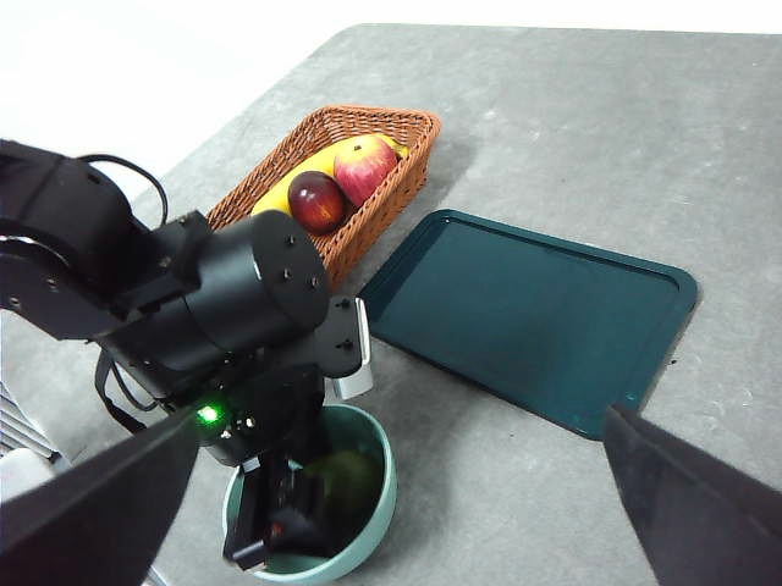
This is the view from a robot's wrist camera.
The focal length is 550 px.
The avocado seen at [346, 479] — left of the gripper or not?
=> Yes
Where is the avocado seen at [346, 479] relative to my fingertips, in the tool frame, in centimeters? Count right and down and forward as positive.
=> -3, 16, 18
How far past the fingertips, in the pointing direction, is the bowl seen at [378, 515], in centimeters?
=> 15
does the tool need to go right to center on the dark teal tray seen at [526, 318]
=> Yes
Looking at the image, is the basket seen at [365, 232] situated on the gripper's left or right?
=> left
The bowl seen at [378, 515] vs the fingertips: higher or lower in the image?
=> Lower
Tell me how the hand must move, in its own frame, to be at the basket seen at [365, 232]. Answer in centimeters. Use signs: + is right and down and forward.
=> -3, 7, 43
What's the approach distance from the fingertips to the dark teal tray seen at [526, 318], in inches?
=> 12
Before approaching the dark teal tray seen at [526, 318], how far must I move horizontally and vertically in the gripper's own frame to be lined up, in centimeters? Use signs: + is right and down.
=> 10, 11
